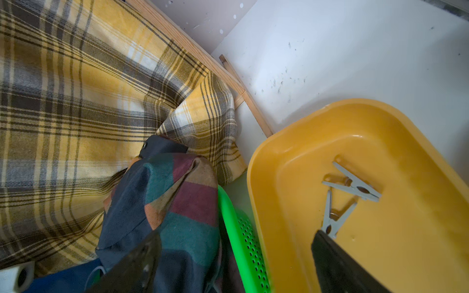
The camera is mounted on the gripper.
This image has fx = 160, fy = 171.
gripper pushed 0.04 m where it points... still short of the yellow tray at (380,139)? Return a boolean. true
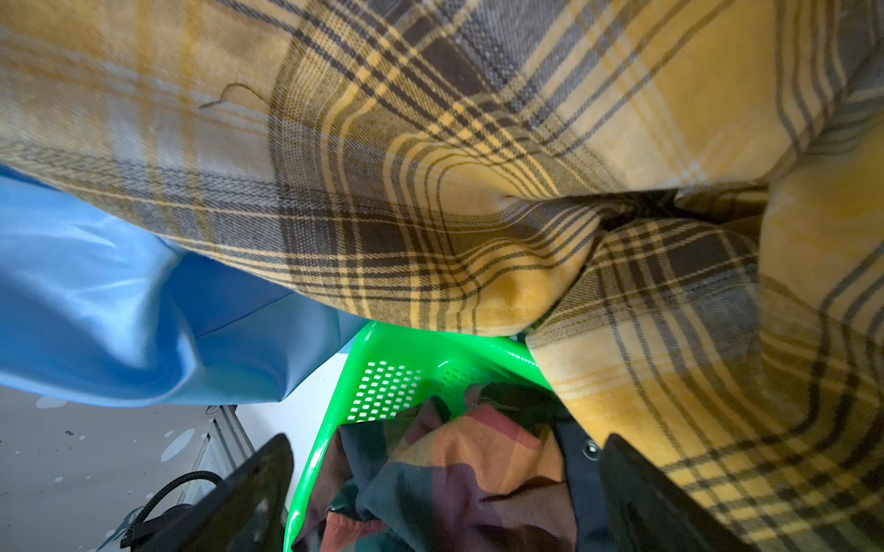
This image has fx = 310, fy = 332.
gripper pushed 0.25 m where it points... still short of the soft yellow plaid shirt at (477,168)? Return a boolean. false
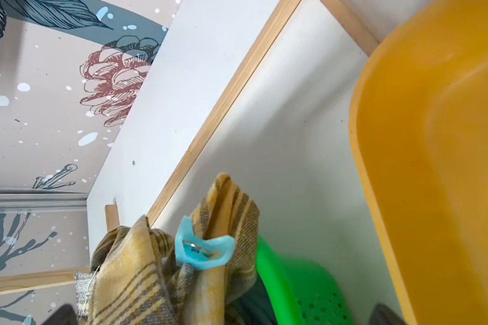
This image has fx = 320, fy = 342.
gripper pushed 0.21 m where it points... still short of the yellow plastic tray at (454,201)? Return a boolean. false
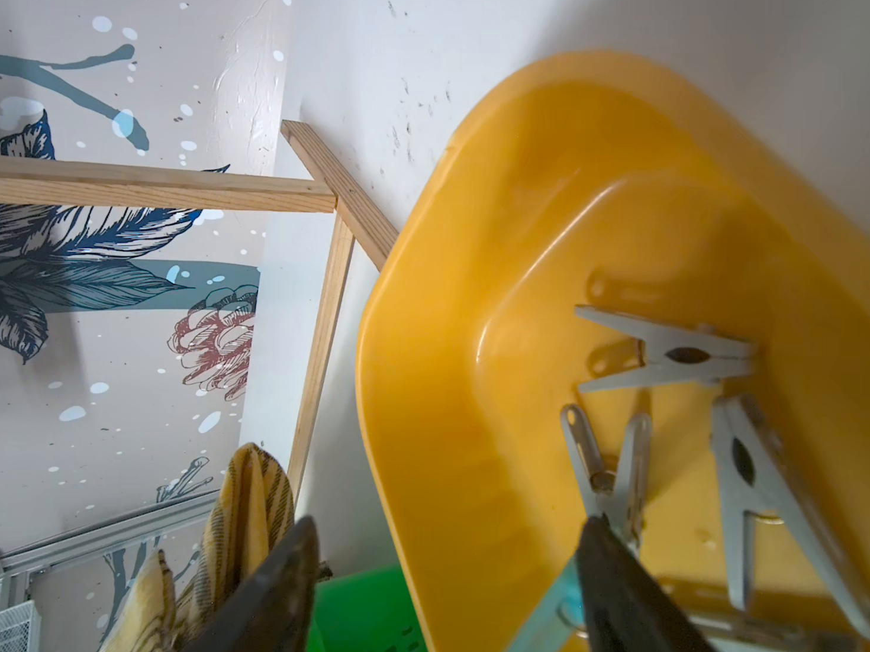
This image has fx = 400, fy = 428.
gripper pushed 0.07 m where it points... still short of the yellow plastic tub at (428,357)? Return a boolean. true
